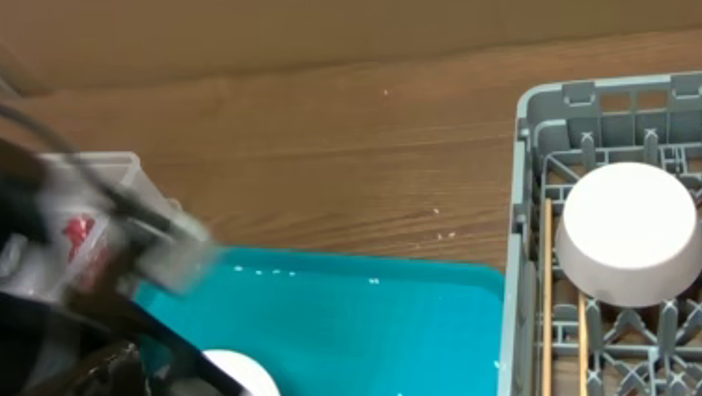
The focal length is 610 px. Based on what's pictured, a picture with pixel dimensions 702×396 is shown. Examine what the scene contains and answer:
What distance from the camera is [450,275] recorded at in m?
0.56

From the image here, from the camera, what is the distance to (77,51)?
38.13 inches

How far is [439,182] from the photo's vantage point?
651mm

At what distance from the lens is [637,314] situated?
45.4 centimetres

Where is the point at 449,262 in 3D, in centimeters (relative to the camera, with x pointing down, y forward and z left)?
(6.2, 58.5, -9.6)

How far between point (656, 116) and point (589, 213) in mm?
153

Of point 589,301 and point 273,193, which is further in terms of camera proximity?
point 273,193

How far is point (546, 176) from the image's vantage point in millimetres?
568

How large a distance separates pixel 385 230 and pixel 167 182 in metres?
0.33

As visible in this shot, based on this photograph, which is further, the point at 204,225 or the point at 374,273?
the point at 204,225

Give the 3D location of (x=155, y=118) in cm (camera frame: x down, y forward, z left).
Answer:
(-11.6, 91.4, 27.7)

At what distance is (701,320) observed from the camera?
447 mm

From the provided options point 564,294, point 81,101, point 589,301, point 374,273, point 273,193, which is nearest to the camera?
point 589,301

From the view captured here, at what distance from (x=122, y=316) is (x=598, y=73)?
54.8 centimetres

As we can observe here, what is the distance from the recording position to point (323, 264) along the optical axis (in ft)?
2.05

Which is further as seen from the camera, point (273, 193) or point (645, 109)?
point (273, 193)

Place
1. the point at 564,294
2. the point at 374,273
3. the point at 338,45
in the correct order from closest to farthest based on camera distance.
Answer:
the point at 564,294 < the point at 374,273 < the point at 338,45

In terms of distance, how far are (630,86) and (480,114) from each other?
20.2cm

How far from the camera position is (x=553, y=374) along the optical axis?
477 mm

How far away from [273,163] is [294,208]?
0.277 ft

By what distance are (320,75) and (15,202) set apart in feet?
1.94

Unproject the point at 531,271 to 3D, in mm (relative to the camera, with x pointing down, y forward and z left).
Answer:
(61, 487, -148)

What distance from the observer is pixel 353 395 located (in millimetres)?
538
